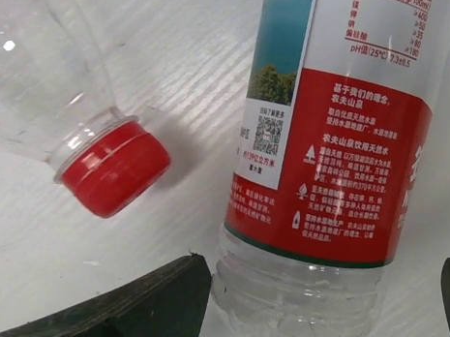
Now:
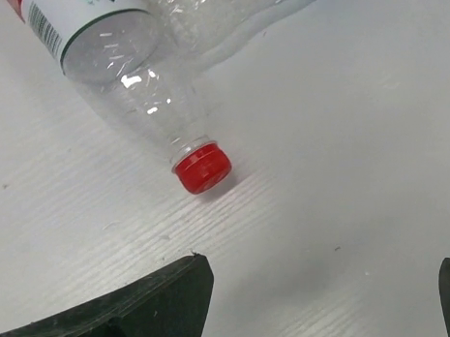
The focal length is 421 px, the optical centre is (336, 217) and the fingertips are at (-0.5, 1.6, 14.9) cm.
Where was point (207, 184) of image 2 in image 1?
[128, 202]
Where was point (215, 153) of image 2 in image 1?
[135, 142]
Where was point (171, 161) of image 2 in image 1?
[50, 163]
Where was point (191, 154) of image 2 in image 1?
[86, 151]
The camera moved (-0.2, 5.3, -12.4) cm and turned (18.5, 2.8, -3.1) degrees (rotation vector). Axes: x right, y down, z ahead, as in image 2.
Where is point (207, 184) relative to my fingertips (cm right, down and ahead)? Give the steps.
Match in image 1: (128, 202)
Lens distortion: small
Without the rotation = (128, 202) rotated by (-18.5, -2.8, 3.1) degrees = (90, 330)
Parallax in y = 330 - 184 = 146 px
Pixels from centre = 330 - 217 = 113 px
Depth = (focal length * move down - pixels from centre * move ahead) / parallax = (421 * 5.3 - 113 * (-12.4)) / 146 = (2231.3 - (-1401.2)) / 146 = 3632.5 / 146 = 24.9 cm
Right of the camera = (x - centre x) * depth / focal length = (207 - 336) * 24.9 / 421 = -7.6 cm
Down from the camera = (y - centre y) * depth / focal length = (184 - 217) * 24.9 / 421 = -2.0 cm
From the fingertips = (right, down, depth) - fingertips = (-7.6, -2.0, 24.9) - (-0.5, 1.6, 14.9) = (-7.1, -3.6, 10.0) cm
Would closing now pinch that exact spot? no
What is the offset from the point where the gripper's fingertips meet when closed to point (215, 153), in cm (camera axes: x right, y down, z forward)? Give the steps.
Match in image 1: (135, 142)
Lens distortion: small
Without the rotation = (135, 142) rotated by (-18.5, -2.8, 3.1) degrees = (112, 267)
Parallax in y = 267 - 153 = 114 px
Pixels from centre = 267 - 217 = 50 px
Depth = (focal length * move down - pixels from centre * move ahead) / parallax = (421 * 5.3 - 50 * (-12.4)) / 114 = (2231.3 - (-620)) / 114 = 2851.3 / 114 = 25.0 cm
Right of the camera = (x - centre x) * depth / focal length = (215 - 336) * 25.0 / 421 = -7.2 cm
Down from the camera = (y - centre y) * depth / focal length = (153 - 217) * 25.0 / 421 = -3.8 cm
From the fingertips = (right, down, depth) - fingertips = (-7.2, -3.8, 25.0) - (-0.5, 1.6, 14.9) = (-6.7, -5.4, 10.1) cm
Would closing now pinch that exact spot? no
